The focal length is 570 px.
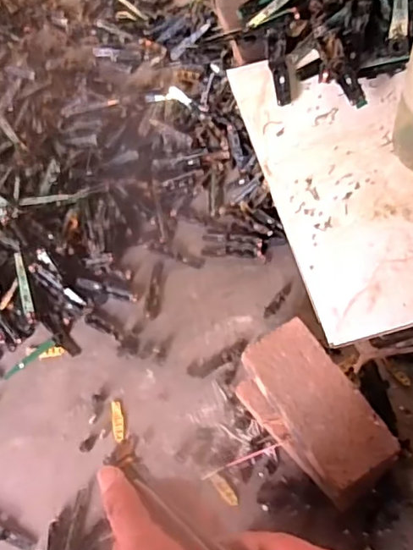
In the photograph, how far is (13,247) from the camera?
0.926 m

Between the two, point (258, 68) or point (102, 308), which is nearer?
point (258, 68)

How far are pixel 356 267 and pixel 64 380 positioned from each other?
0.585 metres

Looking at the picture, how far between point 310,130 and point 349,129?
1.40 inches

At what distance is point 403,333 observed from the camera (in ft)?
1.385

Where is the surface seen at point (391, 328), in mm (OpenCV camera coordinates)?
(137, 40, 416)

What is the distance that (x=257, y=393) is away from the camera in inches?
31.26

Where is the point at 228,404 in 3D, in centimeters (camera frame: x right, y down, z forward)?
(3.4, 18.8, 83.2)

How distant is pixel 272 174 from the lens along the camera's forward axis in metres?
0.487

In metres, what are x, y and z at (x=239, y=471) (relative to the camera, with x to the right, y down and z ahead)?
(0.047, 0.269, 0.782)

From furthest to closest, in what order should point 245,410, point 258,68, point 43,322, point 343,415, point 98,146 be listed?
1. point 98,146
2. point 43,322
3. point 245,410
4. point 343,415
5. point 258,68

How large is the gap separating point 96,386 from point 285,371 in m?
0.305

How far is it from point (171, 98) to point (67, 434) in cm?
61.4

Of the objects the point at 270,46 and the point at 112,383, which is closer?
the point at 270,46

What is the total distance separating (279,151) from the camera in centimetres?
49.5

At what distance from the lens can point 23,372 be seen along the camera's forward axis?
2.941ft

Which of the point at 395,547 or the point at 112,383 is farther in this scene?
the point at 112,383

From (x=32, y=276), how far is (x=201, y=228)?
286 millimetres

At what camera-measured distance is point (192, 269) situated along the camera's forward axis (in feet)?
3.116

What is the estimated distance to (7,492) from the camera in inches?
32.07

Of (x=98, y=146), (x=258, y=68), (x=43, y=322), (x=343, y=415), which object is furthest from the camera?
(x=98, y=146)

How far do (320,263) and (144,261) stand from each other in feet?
1.801

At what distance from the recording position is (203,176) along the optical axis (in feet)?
3.325
